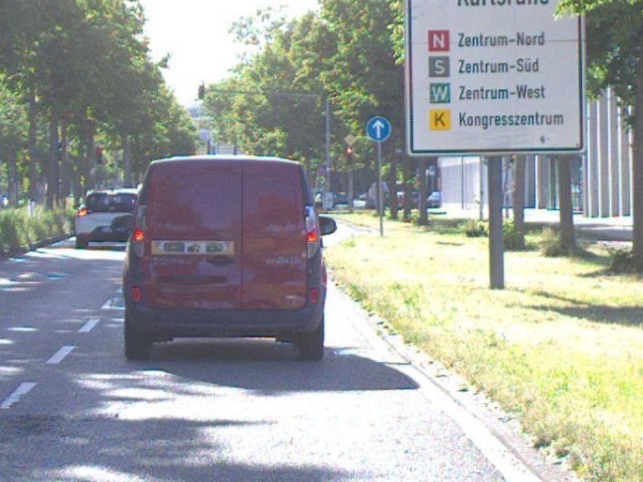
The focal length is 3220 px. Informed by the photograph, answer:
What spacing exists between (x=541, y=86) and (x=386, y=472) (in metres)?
26.7

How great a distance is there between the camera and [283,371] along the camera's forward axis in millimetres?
25287

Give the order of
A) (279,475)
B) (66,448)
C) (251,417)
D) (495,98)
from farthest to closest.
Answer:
1. (495,98)
2. (251,417)
3. (66,448)
4. (279,475)

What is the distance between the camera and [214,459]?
1727cm

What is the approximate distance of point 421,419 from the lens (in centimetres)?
1993

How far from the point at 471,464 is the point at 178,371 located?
8.47m

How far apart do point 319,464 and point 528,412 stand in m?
3.20

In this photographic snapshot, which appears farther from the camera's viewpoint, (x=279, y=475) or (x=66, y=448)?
(x=66, y=448)

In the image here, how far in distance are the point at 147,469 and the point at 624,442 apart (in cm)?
247

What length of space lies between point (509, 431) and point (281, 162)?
8502 millimetres

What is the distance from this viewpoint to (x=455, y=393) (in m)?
22.7

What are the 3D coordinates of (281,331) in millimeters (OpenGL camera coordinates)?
(-351, -774, -27737)

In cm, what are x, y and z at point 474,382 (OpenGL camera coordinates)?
(112, -102, -2349)

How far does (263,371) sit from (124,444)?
710 centimetres

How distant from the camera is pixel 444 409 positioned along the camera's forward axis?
2086 centimetres

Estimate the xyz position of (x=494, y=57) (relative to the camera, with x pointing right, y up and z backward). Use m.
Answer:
(2.30, 2.43, -42.93)

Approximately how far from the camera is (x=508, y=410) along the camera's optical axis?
20450 millimetres

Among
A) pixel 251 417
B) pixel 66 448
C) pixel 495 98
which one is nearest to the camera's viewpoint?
pixel 66 448

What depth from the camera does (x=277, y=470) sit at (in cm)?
1660

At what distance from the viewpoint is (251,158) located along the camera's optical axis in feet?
88.7

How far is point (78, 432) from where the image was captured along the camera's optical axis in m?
18.9
